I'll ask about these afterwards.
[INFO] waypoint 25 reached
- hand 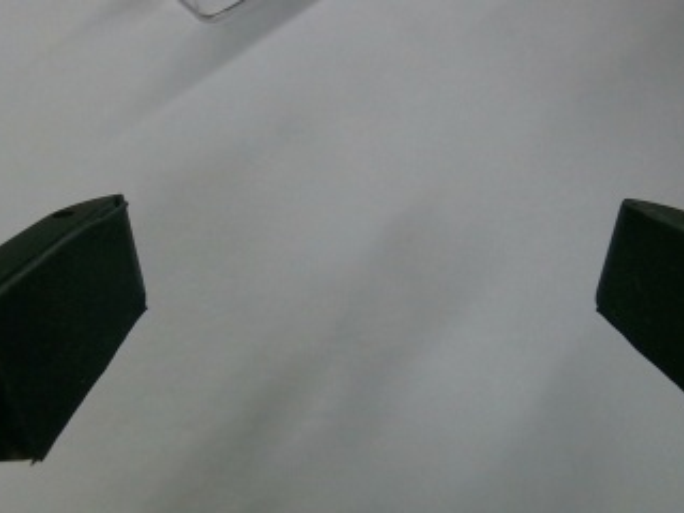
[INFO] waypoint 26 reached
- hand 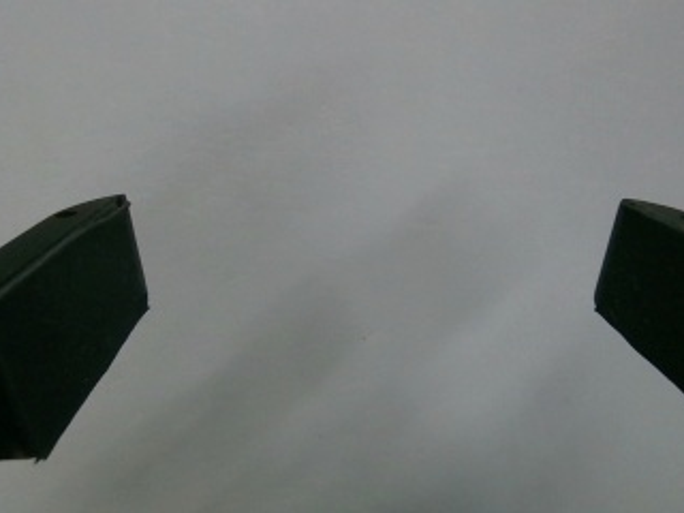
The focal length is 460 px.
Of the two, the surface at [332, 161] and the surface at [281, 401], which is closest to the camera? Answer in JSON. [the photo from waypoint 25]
{"value": "surface at [281, 401]"}
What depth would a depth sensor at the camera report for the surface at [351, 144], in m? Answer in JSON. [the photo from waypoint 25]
{"value_m": 0.199}
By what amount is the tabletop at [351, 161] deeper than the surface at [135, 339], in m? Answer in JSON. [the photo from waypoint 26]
{"value_m": 0.028}
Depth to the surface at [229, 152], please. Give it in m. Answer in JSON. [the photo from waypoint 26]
{"value_m": 0.168}
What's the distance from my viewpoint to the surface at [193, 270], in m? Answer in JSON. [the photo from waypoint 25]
{"value_m": 0.173}
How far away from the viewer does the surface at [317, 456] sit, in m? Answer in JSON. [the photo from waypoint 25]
{"value_m": 0.148}
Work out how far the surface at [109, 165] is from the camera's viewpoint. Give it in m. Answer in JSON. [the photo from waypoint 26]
{"value_m": 0.163}
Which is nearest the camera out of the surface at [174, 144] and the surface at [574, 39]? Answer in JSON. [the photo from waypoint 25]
{"value": "surface at [174, 144]"}
